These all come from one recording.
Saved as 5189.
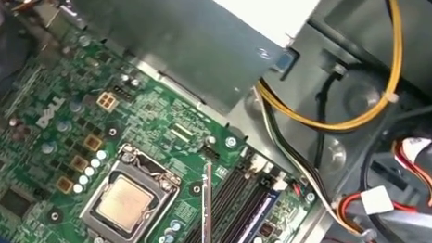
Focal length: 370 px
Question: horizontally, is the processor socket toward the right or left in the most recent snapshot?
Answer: left

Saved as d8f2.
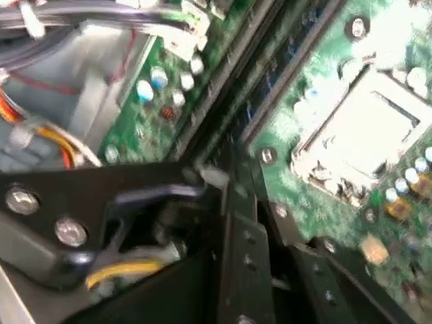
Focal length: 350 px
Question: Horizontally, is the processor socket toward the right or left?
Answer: right

